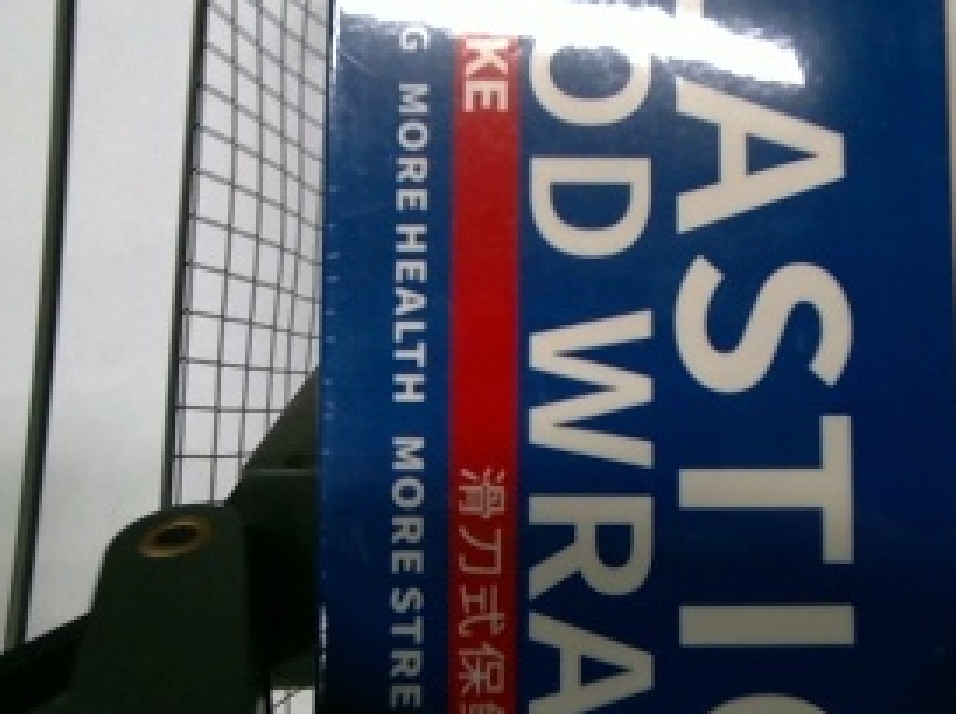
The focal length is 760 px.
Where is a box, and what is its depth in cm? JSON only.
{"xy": [646, 568], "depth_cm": 5.5}
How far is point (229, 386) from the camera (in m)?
0.286
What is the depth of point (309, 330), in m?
0.278
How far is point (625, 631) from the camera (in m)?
0.054
